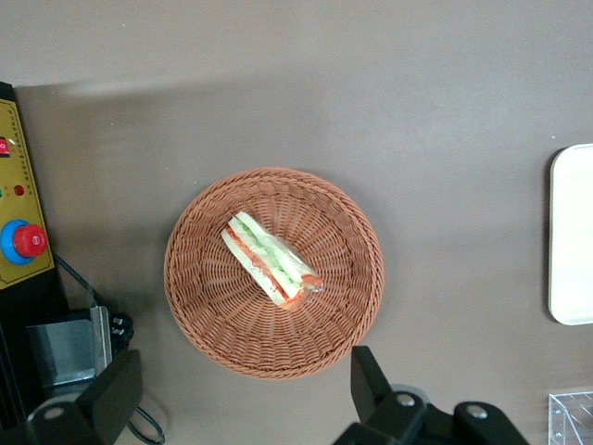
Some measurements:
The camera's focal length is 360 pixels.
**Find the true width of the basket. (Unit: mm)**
290 mm

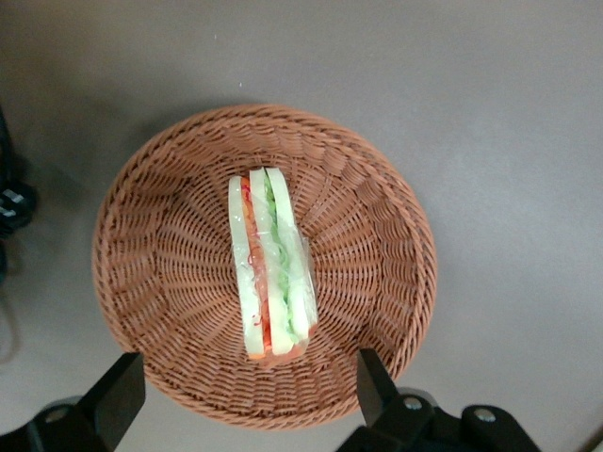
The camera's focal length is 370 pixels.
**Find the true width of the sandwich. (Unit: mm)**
52 mm

